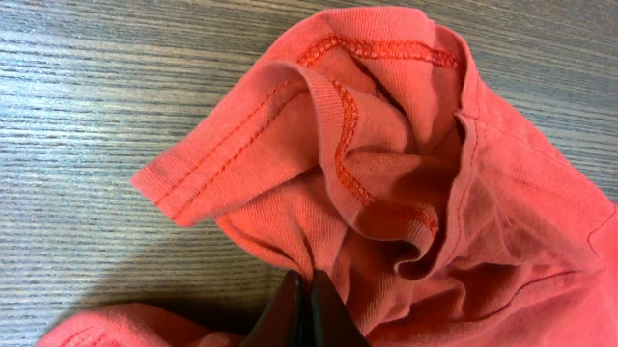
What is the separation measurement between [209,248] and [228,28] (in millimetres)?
76

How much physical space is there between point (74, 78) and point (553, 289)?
203mm

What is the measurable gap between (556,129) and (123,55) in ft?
0.598

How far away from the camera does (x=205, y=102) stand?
4.15 inches

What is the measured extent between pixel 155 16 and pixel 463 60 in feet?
0.353

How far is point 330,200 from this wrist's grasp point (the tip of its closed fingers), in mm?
30

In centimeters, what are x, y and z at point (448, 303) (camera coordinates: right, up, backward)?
(5.6, -5.2, -12.6)

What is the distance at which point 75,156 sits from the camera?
0.321 feet

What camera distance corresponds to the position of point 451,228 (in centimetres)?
11.4

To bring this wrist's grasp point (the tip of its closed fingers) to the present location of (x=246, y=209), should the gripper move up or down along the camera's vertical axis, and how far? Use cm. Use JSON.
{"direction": "up", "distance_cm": 2.2}

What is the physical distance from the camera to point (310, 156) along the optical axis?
10.5 centimetres

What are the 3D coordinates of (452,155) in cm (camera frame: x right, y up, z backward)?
(5.4, 0.7, -11.9)

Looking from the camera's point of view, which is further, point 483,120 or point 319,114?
point 483,120

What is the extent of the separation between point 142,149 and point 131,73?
0.96 inches

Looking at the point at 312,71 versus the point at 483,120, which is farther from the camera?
the point at 483,120

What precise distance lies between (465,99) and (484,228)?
5.1 cm

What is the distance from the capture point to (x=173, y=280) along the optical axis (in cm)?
11.0

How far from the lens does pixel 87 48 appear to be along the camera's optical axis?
0.095 metres

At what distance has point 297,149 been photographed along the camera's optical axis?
104mm

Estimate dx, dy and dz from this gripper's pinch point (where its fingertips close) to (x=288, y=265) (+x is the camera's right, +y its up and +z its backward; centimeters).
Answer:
(-0.6, 0.2, -1.2)

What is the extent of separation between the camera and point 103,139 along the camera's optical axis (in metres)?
0.099

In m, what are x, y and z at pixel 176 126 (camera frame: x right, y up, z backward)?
(-0.044, 0.016, -0.104)

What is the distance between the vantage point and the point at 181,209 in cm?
9.8

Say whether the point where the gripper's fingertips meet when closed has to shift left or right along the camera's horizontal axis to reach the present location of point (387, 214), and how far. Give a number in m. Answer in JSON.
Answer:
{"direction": "right", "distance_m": 0.029}
